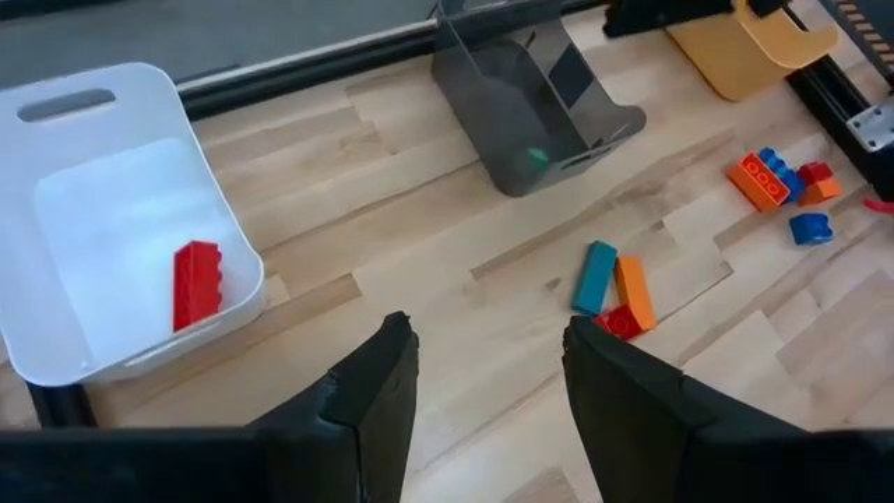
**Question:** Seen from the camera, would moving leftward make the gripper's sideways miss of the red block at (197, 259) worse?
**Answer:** no

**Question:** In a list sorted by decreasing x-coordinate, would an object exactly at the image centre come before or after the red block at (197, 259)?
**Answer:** before

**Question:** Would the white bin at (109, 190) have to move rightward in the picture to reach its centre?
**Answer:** yes

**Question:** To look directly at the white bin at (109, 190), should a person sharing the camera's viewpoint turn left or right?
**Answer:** left

